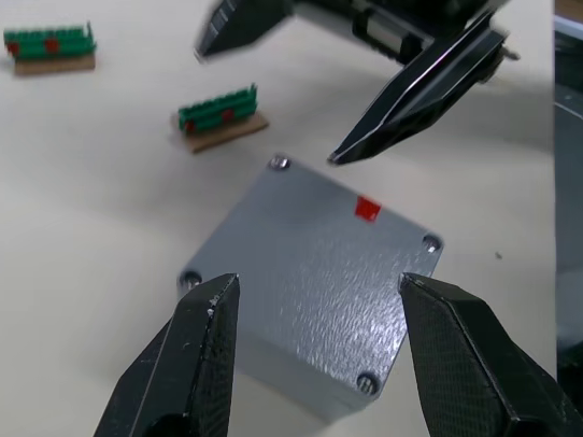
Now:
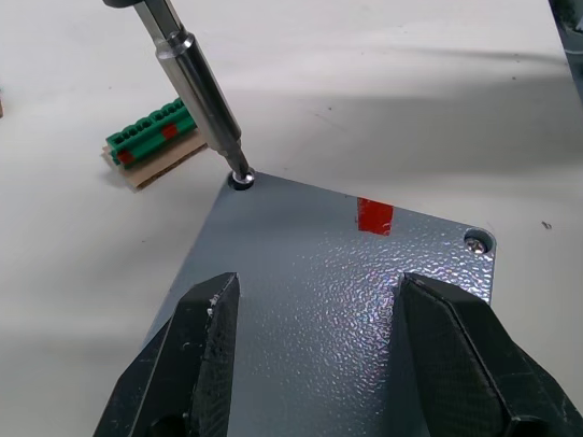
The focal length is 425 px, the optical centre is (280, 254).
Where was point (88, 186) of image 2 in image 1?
[155, 142]
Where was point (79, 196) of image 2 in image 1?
[146, 147]
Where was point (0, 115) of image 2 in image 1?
[93, 68]
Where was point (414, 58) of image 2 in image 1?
hidden
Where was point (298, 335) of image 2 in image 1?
[304, 270]
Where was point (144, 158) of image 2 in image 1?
[205, 130]
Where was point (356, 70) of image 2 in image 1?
hidden
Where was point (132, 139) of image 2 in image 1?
[199, 113]
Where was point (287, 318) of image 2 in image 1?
[299, 258]
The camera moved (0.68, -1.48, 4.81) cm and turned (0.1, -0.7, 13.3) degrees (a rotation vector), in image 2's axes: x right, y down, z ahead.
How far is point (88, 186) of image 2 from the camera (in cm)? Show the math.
In image 1: (155, 142)
Lens distortion: small
With the camera's turn undone = (155, 142) rotated by (-0.1, 0.7, -13.3) degrees = (138, 174)
Disparity in x = 138 - 88 = 50 px
Pixels from centre = 138 - 280 = -142 px
Depth = (focal length · move right - pixels from centre · move ahead) / disparity = (425 · 0.68 - (-142) · 4.81) / 50 = (289 - (-683.02)) / 50 = 972.02 / 50 = 19.4 cm
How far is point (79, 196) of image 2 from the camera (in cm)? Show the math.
In image 1: (146, 147)
Lens distortion: small
With the camera's turn undone = (146, 147) rotated by (-0.1, 0.7, -13.3) degrees = (131, 181)
Disparity in x = 131 - 79 = 52 px
Pixels from centre = 131 - 280 = -149 px
Depth = (focal length · move right - pixels from centre · move ahead) / disparity = (425 · 0.68 - (-149) · 4.81) / 52 = (289 - (-716.69)) / 52 = 1005.69 / 52 = 19.3 cm
